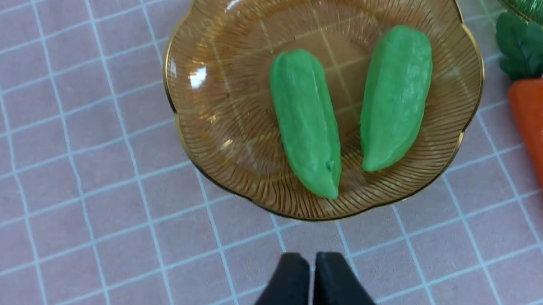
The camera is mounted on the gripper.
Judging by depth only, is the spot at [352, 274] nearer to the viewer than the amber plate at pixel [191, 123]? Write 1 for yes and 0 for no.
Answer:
1
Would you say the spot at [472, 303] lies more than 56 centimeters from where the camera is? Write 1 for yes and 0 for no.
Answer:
0
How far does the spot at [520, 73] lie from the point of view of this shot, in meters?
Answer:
0.401
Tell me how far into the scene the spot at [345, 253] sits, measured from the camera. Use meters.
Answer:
0.391
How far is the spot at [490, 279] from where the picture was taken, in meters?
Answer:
0.376
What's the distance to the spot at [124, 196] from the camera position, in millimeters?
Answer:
423
